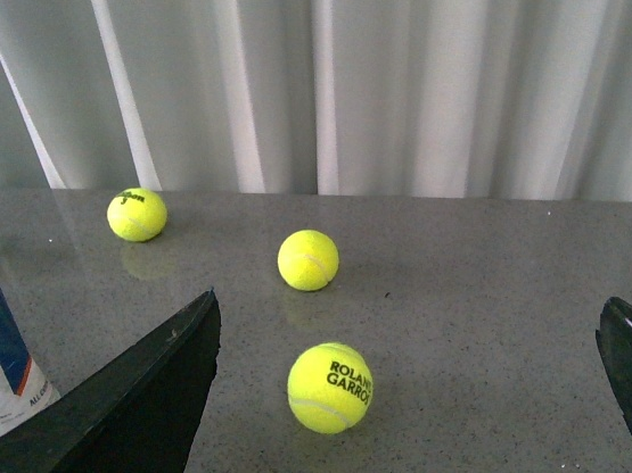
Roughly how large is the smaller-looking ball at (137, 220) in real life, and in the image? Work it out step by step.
Physical size ≈ 6.8 cm
Endpoints: (137, 188), (137, 241)
Apparent size = 241 − 188 = 53 px
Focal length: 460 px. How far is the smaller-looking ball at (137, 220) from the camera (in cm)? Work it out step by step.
Depth = focal length × physical size / apparent size = 460 × 6.8 / 53 = 59.0 cm
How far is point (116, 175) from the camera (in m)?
0.745
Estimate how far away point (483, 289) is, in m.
0.528
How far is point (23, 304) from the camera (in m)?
0.488
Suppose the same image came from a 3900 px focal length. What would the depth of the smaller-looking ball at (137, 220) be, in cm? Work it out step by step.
Depth = focal length × physical size / apparent size = 3900 × 6.8 / 53 = 500.4 cm
